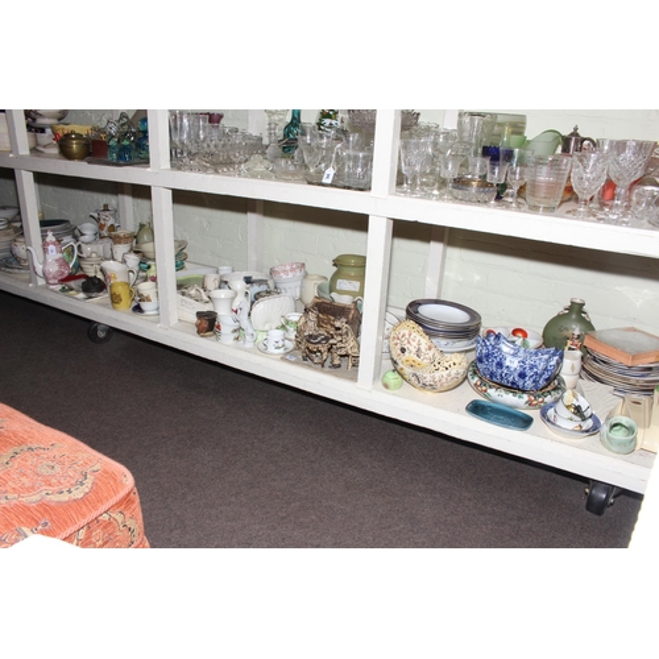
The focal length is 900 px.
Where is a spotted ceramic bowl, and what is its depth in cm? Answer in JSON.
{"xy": [517, 363], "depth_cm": 230.5}
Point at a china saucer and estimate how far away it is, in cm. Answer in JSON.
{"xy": [566, 431], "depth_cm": 224.6}
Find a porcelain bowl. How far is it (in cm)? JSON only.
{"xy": [514, 393], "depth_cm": 234.6}
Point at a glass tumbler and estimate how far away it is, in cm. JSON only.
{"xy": [547, 181], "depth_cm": 215.7}
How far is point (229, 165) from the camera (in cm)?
267.4
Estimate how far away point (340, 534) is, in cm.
220.3
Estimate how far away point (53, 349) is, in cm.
308.7
